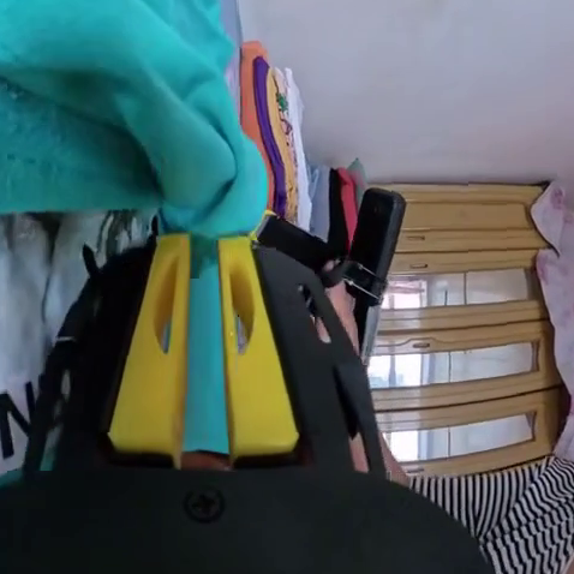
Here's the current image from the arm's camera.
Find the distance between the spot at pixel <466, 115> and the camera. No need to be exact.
The spot at pixel <466, 115> sits about 135 cm away.

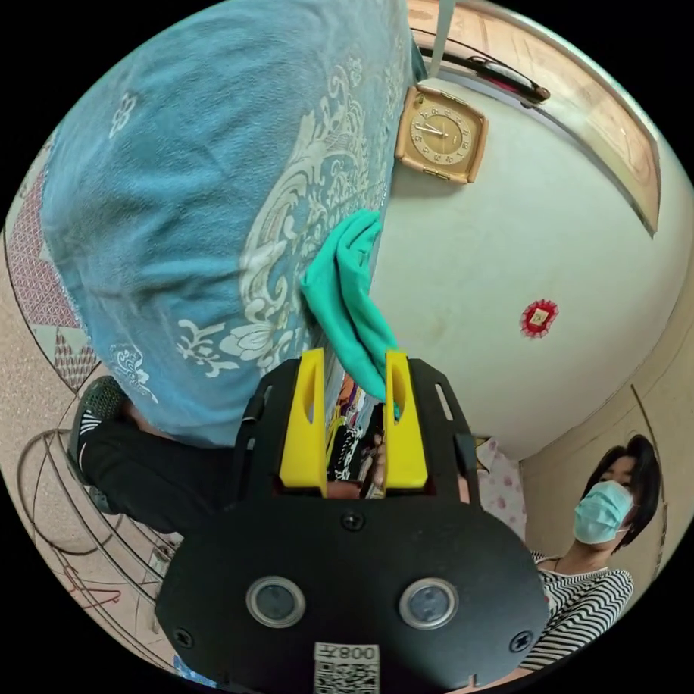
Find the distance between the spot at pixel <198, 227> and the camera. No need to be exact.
The spot at pixel <198, 227> sits about 9 cm away.

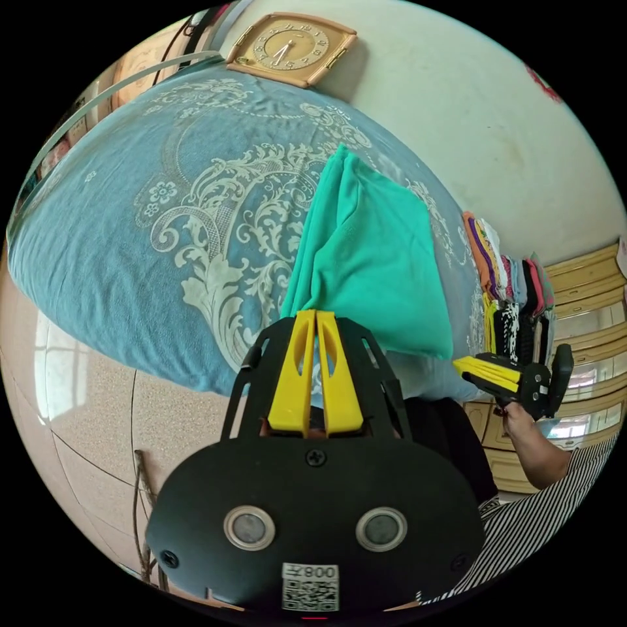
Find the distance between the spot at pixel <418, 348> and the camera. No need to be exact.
The spot at pixel <418, 348> sits about 30 cm away.

